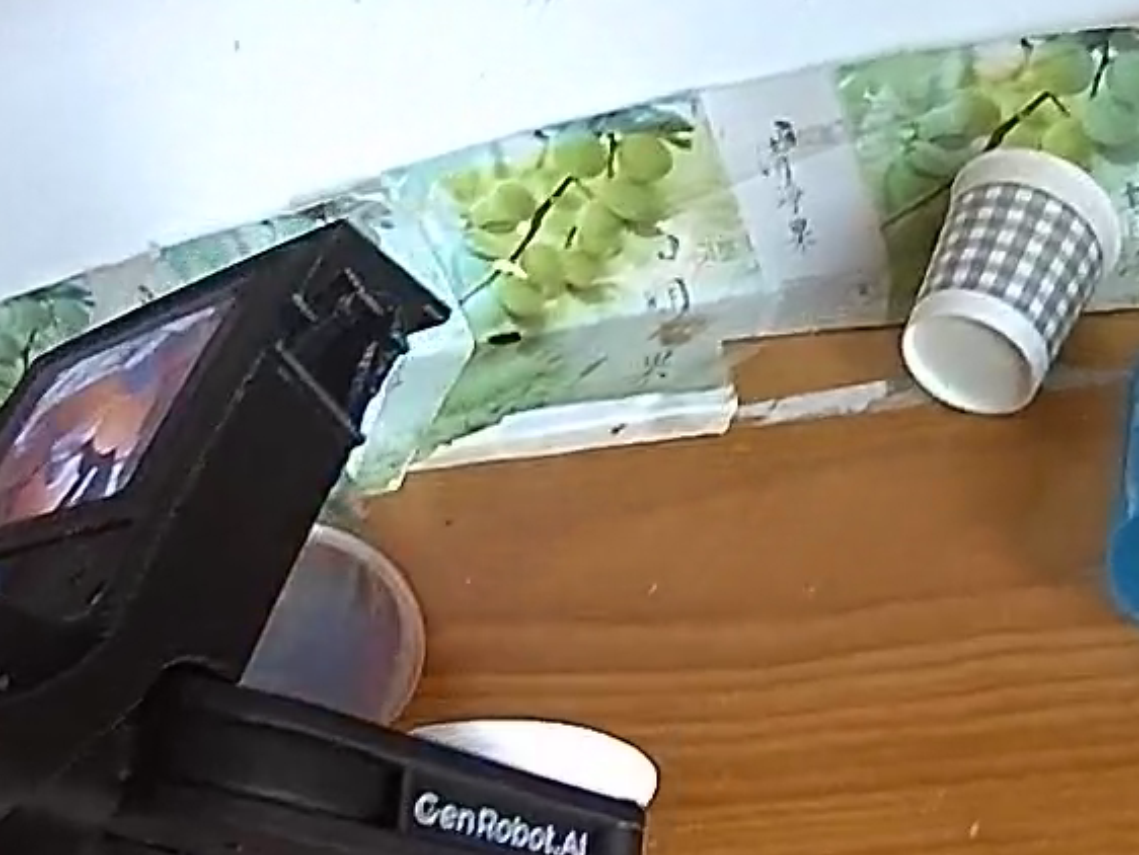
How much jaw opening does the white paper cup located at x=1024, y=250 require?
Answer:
roughly 5.8cm
